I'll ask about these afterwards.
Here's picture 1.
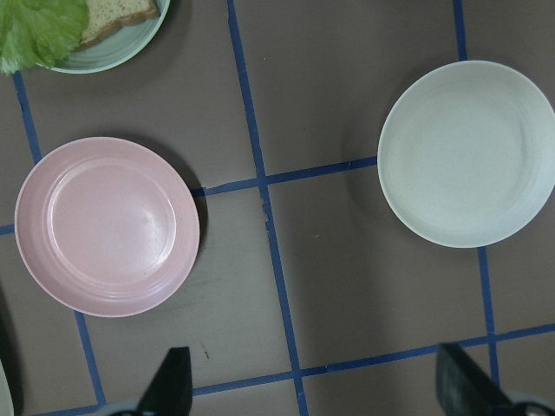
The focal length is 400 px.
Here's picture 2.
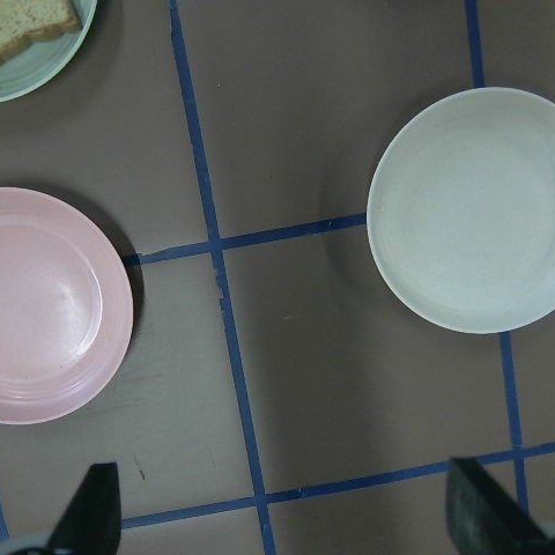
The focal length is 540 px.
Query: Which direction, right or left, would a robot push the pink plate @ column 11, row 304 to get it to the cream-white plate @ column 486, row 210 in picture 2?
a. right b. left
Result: a
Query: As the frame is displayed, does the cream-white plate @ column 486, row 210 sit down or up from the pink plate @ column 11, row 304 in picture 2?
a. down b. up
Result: b
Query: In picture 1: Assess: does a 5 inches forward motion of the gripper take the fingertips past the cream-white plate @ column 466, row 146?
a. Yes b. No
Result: b
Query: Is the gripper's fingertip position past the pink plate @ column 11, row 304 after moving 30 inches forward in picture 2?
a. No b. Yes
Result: b
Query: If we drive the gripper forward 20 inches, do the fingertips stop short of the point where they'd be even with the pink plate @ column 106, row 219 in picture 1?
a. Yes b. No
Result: b
